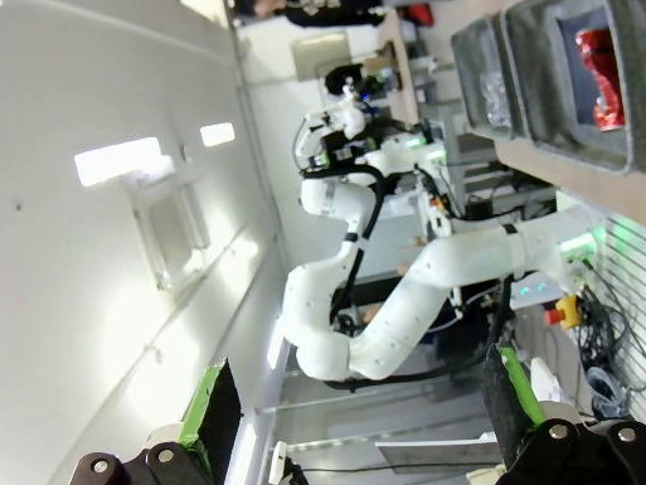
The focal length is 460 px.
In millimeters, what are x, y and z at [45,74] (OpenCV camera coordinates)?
(-1604, -959, 2198)

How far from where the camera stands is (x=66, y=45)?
2.425 metres

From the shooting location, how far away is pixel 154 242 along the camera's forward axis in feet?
10.300

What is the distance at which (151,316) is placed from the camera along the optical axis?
2.833 metres

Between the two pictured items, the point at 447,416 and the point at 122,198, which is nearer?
the point at 122,198

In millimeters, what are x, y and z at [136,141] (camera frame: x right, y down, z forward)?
(-1377, -739, 3159)

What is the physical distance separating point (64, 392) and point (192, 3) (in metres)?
4.983

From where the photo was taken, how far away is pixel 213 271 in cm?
400.3

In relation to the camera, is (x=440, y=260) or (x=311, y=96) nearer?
(x=440, y=260)

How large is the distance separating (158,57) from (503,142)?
3716 millimetres

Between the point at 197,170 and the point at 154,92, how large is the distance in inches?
34.62

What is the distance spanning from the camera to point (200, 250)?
3861 millimetres

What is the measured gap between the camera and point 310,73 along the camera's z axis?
569.0 cm

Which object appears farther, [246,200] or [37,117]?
[246,200]

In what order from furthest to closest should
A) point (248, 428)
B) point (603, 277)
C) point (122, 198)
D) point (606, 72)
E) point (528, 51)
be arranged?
point (248, 428), point (122, 198), point (603, 277), point (528, 51), point (606, 72)

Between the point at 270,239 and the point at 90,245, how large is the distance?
11.620 feet

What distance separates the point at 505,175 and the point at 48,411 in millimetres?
2811

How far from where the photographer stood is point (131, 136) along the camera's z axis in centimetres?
310.4

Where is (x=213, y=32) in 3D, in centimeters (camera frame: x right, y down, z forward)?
(-139.0, -262.3, 525.4)

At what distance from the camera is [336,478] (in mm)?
3399

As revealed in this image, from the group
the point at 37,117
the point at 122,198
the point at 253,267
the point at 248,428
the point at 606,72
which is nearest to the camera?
the point at 606,72

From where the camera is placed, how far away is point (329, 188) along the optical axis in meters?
1.025

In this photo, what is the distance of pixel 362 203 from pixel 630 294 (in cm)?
61.6
